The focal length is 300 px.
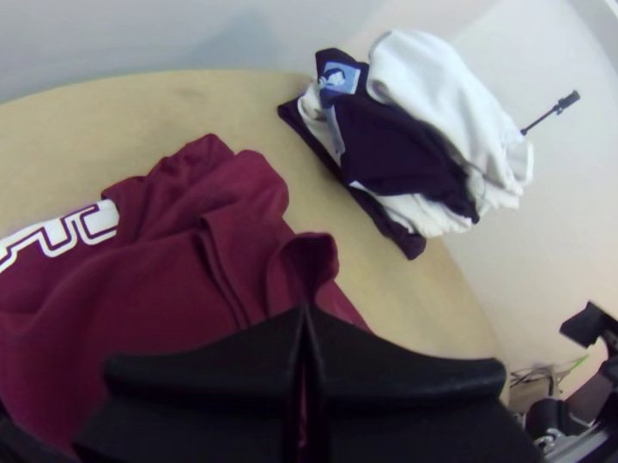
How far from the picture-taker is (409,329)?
31.2 centimetres

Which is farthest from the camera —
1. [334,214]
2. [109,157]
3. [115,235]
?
[334,214]

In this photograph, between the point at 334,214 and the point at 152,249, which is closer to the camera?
the point at 152,249

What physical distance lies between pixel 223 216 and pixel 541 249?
5.442 ft

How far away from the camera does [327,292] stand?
0.214 metres

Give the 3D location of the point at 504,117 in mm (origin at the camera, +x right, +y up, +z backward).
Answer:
(267, 156, -318)

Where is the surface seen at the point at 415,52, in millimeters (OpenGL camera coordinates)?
(119, 199, -271)

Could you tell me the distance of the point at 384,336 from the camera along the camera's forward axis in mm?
276

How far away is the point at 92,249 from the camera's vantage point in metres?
0.124

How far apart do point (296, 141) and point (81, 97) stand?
243 mm

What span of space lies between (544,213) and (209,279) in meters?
1.627

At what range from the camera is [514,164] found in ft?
0.994

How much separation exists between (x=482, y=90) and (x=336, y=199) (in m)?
0.227

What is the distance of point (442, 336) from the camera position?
355 millimetres

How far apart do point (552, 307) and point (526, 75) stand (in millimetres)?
1283

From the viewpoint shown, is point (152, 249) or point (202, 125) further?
point (202, 125)

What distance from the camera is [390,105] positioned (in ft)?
0.898

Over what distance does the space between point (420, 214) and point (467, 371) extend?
34.0 centimetres

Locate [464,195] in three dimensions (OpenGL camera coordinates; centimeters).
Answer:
(20.0, 4.6, -34.2)

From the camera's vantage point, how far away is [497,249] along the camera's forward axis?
1.368 meters

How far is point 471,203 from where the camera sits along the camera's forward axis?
0.343m

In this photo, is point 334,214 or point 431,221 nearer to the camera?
point 334,214

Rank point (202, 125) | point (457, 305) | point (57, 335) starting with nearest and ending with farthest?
point (57, 335)
point (202, 125)
point (457, 305)
